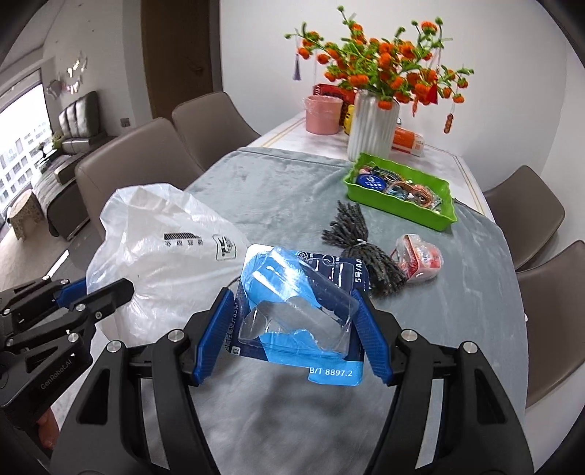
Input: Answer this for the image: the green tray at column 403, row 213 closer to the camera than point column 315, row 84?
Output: Yes
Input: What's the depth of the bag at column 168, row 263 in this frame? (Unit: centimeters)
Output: Roughly 14.2 cm
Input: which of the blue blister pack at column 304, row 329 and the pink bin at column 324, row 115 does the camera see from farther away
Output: The pink bin
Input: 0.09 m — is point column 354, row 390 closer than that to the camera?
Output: No
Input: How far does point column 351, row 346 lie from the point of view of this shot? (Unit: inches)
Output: Roughly 4.1 in
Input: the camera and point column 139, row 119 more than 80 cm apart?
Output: Yes
